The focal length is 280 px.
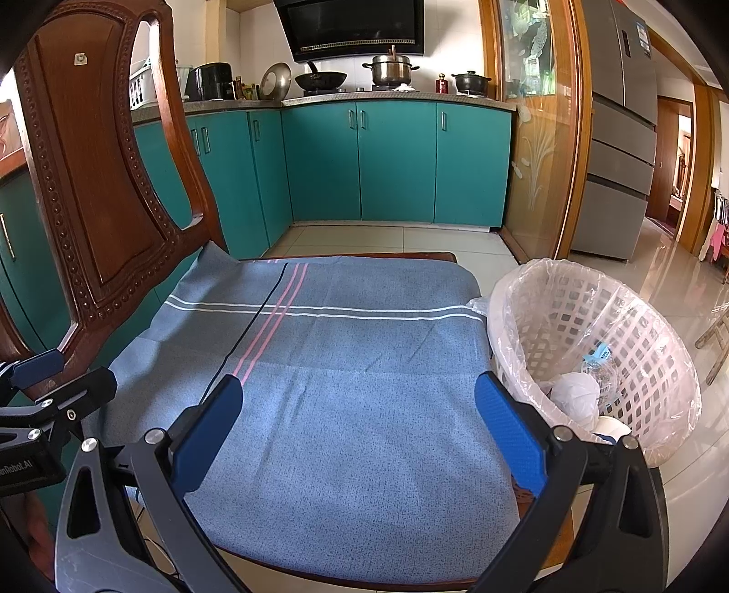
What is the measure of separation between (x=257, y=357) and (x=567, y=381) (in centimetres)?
33.6

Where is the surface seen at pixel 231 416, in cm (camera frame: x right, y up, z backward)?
(-4.9, -4.6, -9.2)

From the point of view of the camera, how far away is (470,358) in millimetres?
244

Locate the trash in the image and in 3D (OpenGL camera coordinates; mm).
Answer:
[577,392], at (228, -102, -218)

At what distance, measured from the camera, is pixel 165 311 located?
13.49 inches

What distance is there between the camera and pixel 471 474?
15.7 centimetres

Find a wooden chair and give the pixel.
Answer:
(91, 192)

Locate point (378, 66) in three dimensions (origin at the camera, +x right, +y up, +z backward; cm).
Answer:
(10.0, 132.7, -122.0)

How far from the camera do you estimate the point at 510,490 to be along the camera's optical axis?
14.0cm

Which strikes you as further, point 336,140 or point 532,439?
point 336,140

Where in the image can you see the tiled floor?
(684,493)

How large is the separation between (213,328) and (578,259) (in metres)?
1.791

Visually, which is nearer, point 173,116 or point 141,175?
point 141,175

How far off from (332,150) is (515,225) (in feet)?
3.492

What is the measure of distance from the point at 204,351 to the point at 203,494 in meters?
0.168

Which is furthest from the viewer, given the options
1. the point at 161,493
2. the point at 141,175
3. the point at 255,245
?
the point at 255,245

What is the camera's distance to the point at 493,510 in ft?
0.427

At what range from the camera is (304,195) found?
153.6 cm

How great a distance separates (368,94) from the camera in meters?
1.151

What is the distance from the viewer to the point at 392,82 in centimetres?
125.8

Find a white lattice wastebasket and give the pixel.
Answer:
(647, 365)
